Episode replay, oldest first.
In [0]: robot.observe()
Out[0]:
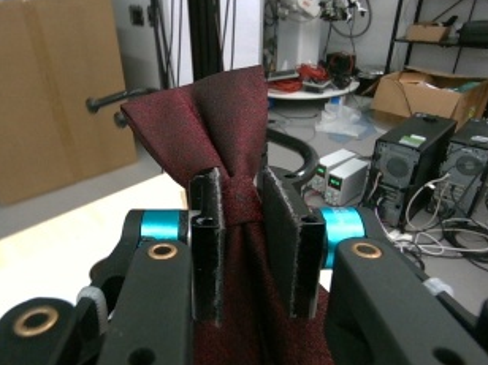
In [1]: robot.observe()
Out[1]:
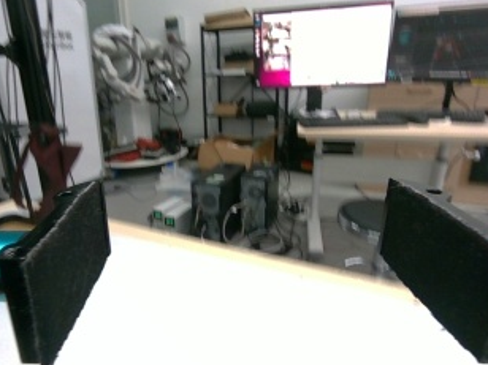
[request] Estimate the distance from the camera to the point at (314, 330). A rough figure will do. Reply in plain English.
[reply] The distance from the camera to the point at (314, 330) is 37 centimetres.
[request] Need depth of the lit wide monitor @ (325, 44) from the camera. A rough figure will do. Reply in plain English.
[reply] The z-distance from the camera to the lit wide monitor @ (325, 44) is 165 centimetres.
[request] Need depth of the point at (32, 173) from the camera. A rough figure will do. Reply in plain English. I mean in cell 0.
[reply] Along the camera's viewing axis, the point at (32, 173) is 167 centimetres out.
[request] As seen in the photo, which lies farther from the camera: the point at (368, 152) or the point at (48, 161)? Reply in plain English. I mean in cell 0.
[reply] Out of the point at (368, 152) and the point at (48, 161), the one further from the camera is the point at (368, 152).
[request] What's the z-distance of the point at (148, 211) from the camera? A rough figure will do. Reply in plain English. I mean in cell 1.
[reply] The point at (148, 211) is at a depth of 236 centimetres.
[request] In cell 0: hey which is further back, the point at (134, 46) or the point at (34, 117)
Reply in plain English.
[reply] Of the point at (134, 46) and the point at (34, 117), the camera is farther from the point at (134, 46).
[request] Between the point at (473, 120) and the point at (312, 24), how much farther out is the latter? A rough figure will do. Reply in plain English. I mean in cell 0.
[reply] Relative to the camera, the point at (312, 24) is deeper than the point at (473, 120) by 124 centimetres.
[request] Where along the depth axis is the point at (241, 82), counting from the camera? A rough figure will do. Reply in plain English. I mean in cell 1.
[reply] The camera is separated from the point at (241, 82) by 354 centimetres.
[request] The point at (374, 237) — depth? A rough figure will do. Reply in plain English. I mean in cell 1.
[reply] The depth of the point at (374, 237) is 108 centimetres.
